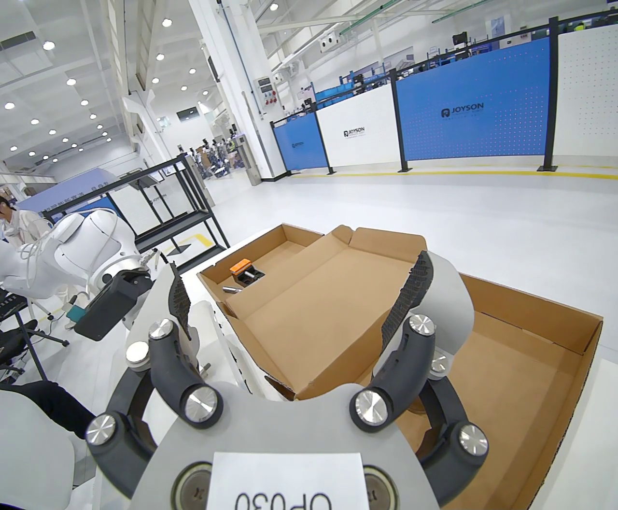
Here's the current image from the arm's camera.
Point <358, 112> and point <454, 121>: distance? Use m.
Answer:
approximately 1.27m
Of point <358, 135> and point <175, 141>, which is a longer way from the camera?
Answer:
point <175, 141>
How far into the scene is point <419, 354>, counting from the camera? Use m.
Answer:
approximately 0.07m
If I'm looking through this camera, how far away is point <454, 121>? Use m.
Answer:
approximately 2.37m
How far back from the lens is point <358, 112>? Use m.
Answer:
approximately 3.17m
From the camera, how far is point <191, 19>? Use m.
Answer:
approximately 4.39m
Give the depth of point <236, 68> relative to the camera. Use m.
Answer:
approximately 4.15m
